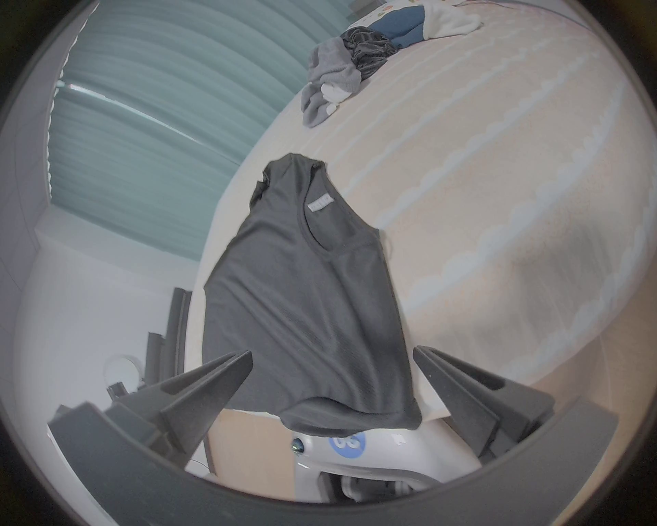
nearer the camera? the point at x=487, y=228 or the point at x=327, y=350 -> In this photo, of the point at x=487, y=228 and the point at x=327, y=350, the one closer to the camera is the point at x=487, y=228.
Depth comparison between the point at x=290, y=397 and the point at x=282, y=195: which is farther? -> Between the point at x=290, y=397 and the point at x=282, y=195, the one lying at greater depth is the point at x=282, y=195.
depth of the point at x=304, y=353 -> Seen from the camera, the point at x=304, y=353 lies at a depth of 17.3 centimeters.
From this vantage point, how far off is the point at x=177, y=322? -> From the lens, the point at x=177, y=322 is about 167.6 centimeters away.
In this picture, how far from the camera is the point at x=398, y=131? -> The point at x=398, y=131 is at a depth of 17.6 centimeters.
